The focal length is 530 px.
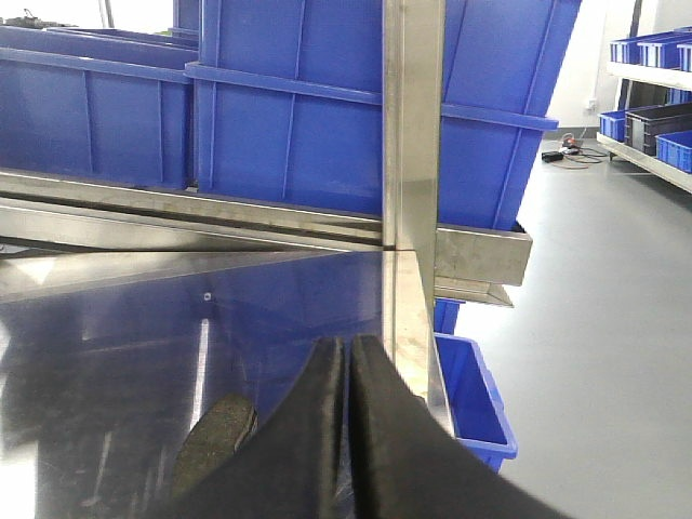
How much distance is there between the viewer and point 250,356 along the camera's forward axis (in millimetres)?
436

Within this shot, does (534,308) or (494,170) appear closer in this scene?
(494,170)

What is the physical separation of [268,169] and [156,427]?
0.415 metres

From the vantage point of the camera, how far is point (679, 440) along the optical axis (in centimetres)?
139.6

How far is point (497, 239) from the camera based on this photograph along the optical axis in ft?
2.232

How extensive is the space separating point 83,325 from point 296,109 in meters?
0.355

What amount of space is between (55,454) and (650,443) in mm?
1482

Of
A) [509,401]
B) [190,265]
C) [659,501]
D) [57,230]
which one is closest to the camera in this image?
[190,265]

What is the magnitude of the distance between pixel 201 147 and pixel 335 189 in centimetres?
18.5

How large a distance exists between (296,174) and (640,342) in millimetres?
1597

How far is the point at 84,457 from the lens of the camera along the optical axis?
33.4 cm

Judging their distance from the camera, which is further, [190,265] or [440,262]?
[440,262]

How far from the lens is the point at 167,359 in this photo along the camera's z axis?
434 mm

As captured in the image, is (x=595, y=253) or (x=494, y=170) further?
(x=595, y=253)

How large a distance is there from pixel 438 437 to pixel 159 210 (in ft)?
2.164

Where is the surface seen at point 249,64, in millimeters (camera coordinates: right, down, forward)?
(-117, -220, 660)

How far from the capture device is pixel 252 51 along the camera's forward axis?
0.655m

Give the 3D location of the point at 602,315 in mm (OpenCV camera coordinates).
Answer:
(958, 271, 1995)

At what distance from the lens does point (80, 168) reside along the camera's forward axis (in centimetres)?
76.4

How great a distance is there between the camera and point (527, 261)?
68.3 centimetres

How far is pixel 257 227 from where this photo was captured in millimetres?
684

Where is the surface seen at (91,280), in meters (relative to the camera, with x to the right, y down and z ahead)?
(-0.272, 0.041, 0.579)

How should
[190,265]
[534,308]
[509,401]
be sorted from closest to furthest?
1. [190,265]
2. [509,401]
3. [534,308]
